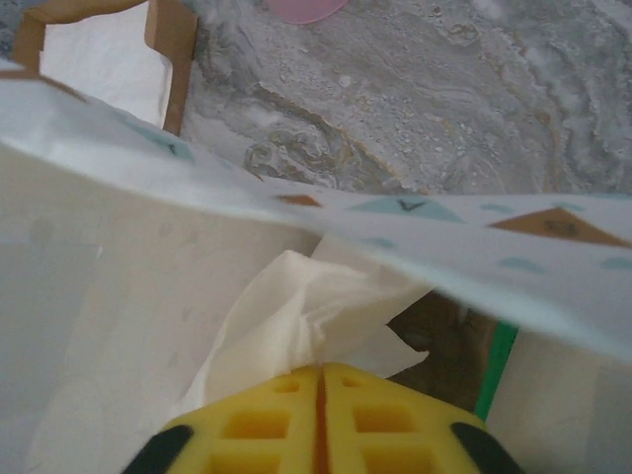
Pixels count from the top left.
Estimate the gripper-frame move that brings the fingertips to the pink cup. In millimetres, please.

12 to the left, 106 up, 322 forward

